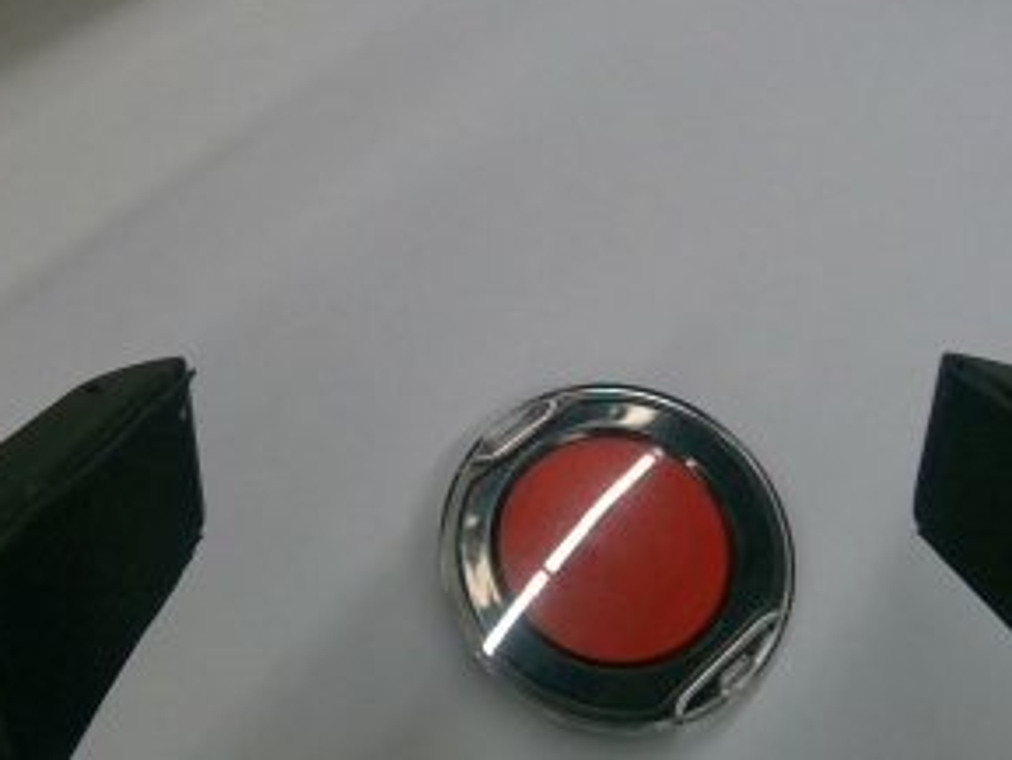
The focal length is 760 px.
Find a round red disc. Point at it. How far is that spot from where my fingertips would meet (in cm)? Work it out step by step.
Where the fingertips would meet: pixel (543, 383), depth ≈ 11.2 cm
Round red disc: pixel (611, 544), depth ≈ 13.2 cm
Ahead = object depth − fingertip depth = 13.2 − 11.2 = 2.0 cm
Right of the fingertips ≈ 1.4 cm
Down from the fingertips ≈ 2.9 cm
Total distance = √(ahead² + right² + down²) = √(2.0² + 1.4² + 2.9²) = 3.8 cm
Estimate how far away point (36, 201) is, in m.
0.192
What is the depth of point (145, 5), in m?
0.235
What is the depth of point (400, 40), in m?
0.221
